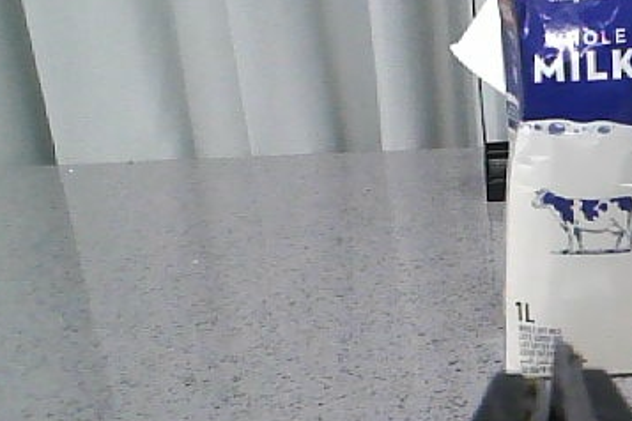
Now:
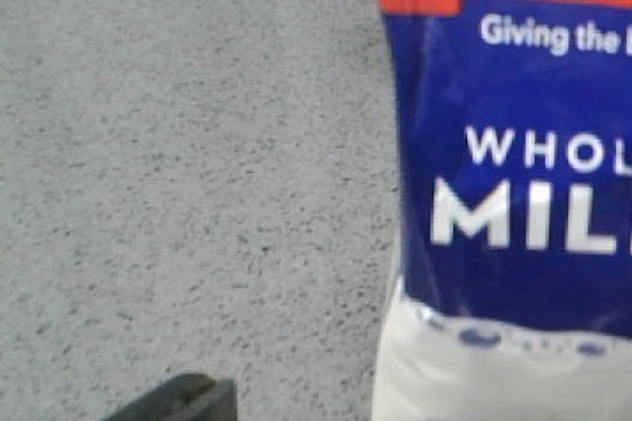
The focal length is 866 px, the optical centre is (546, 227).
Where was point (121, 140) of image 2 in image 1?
[313, 234]
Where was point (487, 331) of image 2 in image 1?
[559, 124]
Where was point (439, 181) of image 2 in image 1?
[536, 56]
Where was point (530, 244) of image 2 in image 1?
[573, 79]
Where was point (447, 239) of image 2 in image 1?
[540, 80]
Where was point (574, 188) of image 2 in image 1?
[588, 52]
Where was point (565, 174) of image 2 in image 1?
[583, 47]
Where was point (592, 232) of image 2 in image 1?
[597, 70]
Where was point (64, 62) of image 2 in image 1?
[266, 207]
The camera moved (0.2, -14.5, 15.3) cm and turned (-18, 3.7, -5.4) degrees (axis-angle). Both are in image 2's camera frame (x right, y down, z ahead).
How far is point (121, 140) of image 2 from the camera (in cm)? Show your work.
In image 1: (313, 234)
Lens distortion: small
Without the rotation = (313, 234) rotated by (18, -3.7, 5.4) degrees = (251, -76)
Shift in y = -76 − 140 = -216 px
Pixels from centre = -76 − 227 = -303 px
Depth = (focal length × move down − pixels from centre × move ahead) ÷ shift = (866 × (-14.5) − (-303) × 15.3) ÷ (-216) = (-12557 − (-4635.9)) ÷ (-216) = -7921.1 ÷ (-216) = 36.7 cm
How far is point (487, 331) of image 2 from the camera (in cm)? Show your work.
In image 1: (559, 124)
Lens distortion: small
Without the rotation = (559, 124) rotated by (18, -3.7, 5.4) degrees = (526, -174)
Shift in y = -174 − 331 = -505 px
Pixels from centre = -174 − 227 = -401 px
Depth = (focal length × move down − pixels from centre × move ahead) ÷ shift = (866 × (-14.5) − (-401) × 15.3) ÷ (-505) = (-12557 − (-6135.3)) ÷ (-505) = -6421.7 ÷ (-505) = 12.7 cm
